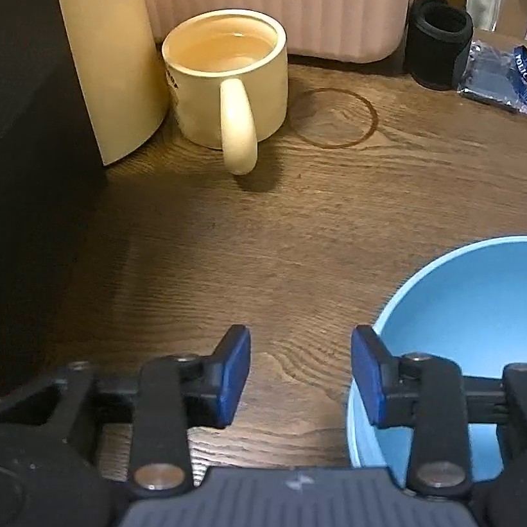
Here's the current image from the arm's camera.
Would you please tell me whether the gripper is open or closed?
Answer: The gripper is open.
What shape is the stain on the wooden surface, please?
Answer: The stain is shaped like a ring.
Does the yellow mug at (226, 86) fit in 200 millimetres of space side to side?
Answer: Yes.
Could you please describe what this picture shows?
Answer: A black gripper with blue fingertips is above a brown wooden surface that holds a pale yellow mug, a light blue bowl-like container, a ribbed pink object and a few other items.
